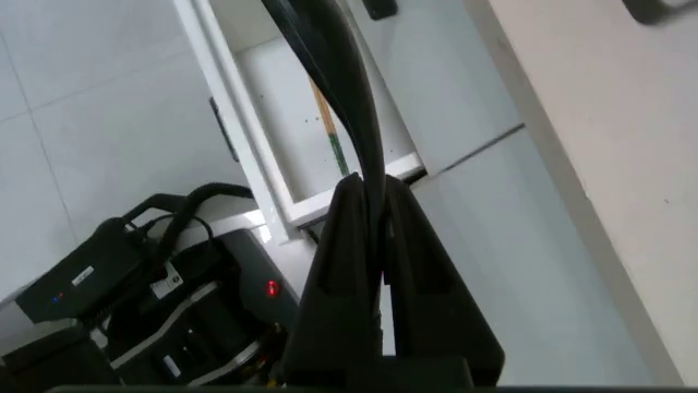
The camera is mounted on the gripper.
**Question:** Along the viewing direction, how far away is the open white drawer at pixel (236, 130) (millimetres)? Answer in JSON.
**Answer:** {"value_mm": 398}

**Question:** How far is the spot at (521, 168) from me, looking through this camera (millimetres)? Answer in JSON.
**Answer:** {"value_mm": 207}

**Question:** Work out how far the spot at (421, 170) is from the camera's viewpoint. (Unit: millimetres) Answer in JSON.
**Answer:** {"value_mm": 440}

